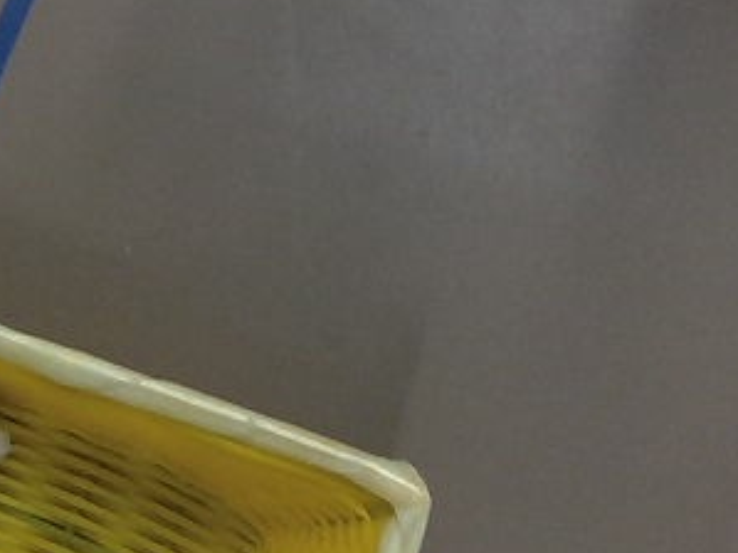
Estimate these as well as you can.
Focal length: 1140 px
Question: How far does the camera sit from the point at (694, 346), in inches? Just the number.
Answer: 16.0

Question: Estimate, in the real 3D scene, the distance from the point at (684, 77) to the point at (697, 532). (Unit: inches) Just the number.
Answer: 6.1

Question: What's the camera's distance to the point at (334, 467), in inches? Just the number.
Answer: 12.5

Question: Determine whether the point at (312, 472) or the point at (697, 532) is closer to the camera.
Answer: point at (312, 472)

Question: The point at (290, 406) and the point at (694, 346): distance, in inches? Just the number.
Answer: 5.4

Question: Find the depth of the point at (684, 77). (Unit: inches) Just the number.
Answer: 16.4

